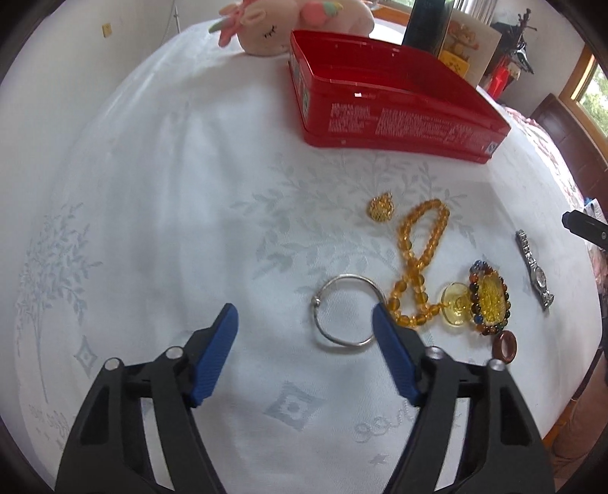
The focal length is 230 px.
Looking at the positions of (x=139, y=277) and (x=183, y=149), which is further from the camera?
(x=183, y=149)

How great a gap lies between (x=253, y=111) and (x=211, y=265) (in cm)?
17.8

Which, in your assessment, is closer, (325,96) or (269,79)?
(325,96)

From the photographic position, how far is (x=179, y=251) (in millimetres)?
148

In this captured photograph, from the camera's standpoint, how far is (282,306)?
0.137 m

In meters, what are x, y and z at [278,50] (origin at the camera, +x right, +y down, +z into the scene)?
(-0.048, -0.352, 0.298)

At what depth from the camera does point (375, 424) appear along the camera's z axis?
10.7 cm

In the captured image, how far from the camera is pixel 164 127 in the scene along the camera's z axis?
8.18 inches

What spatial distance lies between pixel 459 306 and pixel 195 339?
0.167m

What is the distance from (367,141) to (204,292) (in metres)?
0.186

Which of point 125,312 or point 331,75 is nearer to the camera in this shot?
point 125,312

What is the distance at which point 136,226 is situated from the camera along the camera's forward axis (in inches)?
6.06

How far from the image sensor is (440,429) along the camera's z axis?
0.040 m

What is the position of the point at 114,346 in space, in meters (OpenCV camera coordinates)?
(-0.135, 0.068, 0.114)

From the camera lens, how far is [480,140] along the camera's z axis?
0.188 m

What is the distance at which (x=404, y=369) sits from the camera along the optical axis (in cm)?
7.3

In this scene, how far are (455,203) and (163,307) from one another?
0.256 meters
